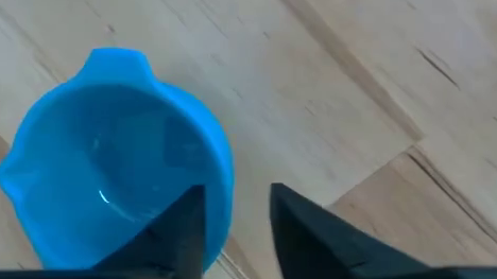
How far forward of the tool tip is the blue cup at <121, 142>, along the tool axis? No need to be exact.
3 cm.

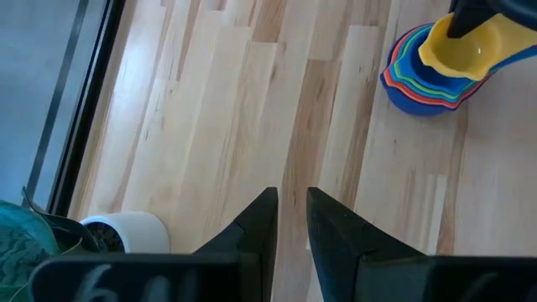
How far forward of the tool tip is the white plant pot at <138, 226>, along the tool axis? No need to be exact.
18 cm.

